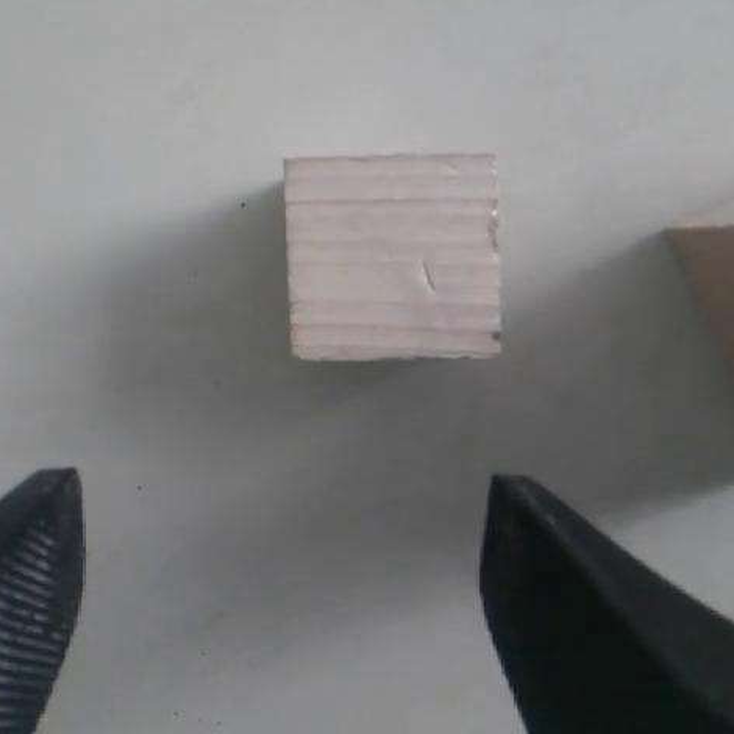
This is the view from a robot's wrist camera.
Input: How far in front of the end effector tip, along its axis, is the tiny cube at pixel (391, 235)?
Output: Looks like 7.6 centimeters.
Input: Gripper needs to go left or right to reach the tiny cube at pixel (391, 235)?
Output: Right, I think.
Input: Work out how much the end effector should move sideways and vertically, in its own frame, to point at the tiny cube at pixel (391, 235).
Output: You'd move 2.4 centimeters to the right and 2.8 centimeters up.
